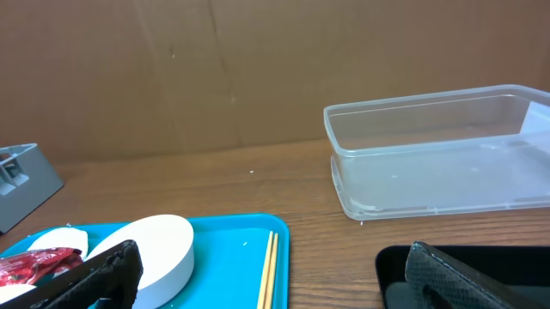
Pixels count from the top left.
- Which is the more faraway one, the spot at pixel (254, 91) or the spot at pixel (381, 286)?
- the spot at pixel (254, 91)
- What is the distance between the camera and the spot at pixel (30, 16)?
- roughly 22.1 inches
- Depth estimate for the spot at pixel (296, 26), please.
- roughly 20.7 inches
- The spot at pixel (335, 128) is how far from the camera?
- roughly 19.0 inches
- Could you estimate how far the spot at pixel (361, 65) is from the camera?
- roughly 21.6 inches
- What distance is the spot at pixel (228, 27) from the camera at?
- roughly 21.1 inches
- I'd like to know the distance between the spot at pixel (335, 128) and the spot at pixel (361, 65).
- roughly 6.3 inches
